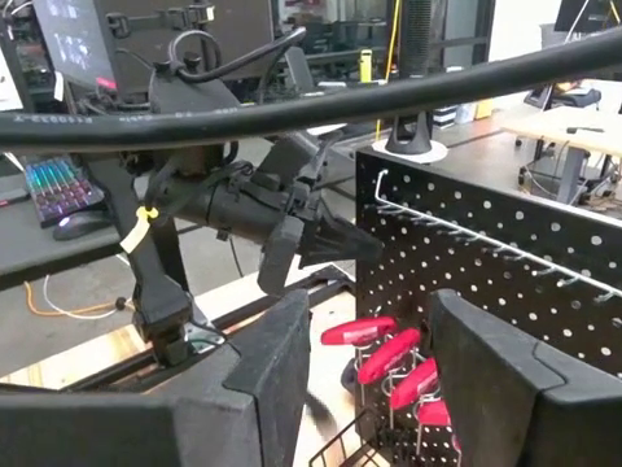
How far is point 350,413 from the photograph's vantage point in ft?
2.089

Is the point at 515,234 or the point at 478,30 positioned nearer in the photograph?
the point at 515,234

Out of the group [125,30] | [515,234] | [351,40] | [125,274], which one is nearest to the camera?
[515,234]

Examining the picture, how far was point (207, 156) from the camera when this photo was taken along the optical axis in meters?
0.332

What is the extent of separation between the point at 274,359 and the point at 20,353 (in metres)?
2.317

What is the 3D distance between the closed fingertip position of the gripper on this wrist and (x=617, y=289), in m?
0.230

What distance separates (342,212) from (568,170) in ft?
4.766

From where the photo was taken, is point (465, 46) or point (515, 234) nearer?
point (515, 234)

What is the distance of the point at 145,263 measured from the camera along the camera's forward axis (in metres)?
0.659

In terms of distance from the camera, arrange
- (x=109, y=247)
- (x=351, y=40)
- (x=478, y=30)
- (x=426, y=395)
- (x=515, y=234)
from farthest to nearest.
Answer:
(x=478, y=30) → (x=351, y=40) → (x=109, y=247) → (x=426, y=395) → (x=515, y=234)

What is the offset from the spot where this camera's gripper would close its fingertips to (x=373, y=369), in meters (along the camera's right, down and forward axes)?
(0.040, 0.103, 0.264)

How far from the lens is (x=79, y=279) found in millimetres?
2435

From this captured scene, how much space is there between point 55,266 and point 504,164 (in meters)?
3.557

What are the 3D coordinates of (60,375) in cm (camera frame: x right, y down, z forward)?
(-44.2, 25.1, 76.1)

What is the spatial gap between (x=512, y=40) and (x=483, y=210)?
5216mm

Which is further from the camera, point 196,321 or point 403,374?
point 196,321

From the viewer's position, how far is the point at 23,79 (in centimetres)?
235.5

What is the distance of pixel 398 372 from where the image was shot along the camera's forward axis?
42.9 cm

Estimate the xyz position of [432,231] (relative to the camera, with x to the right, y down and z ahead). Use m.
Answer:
(0.106, -0.002, 0.360)

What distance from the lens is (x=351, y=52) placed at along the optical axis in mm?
3603

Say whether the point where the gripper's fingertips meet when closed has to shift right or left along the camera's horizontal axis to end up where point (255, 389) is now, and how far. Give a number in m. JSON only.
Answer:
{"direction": "left", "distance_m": 0.024}

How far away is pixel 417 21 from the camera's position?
1933mm

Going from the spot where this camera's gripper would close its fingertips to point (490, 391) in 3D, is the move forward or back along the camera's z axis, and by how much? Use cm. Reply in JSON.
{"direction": "back", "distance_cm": 3.7}

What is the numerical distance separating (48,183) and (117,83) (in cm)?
38.8

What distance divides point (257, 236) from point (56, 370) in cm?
62.2

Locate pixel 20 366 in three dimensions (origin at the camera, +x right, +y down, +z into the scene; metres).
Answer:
(-1.248, 0.571, 1.860)

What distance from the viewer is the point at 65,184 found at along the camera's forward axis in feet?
3.719
